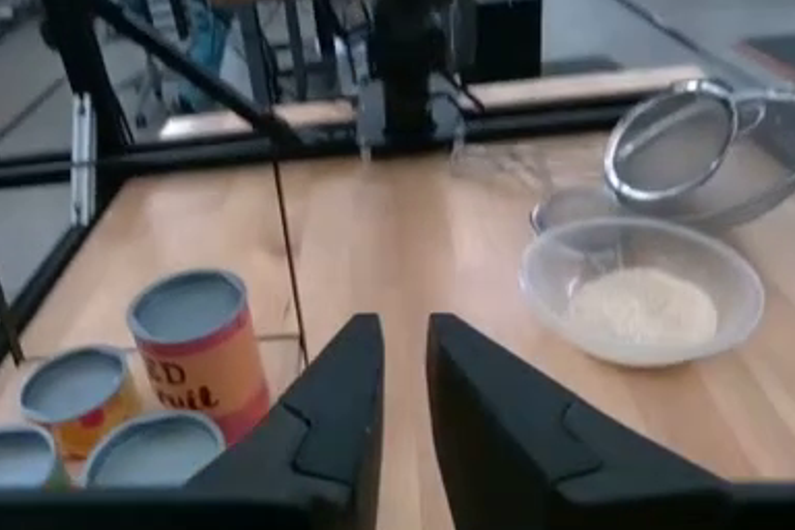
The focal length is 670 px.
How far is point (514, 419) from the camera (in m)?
0.070
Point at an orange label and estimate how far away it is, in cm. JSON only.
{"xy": [208, 381], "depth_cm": 34.4}
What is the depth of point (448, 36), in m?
0.712
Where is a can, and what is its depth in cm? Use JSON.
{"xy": [189, 317], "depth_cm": 35.7}
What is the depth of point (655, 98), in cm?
63.6
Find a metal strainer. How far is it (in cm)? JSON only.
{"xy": [713, 152], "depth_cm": 56.2}
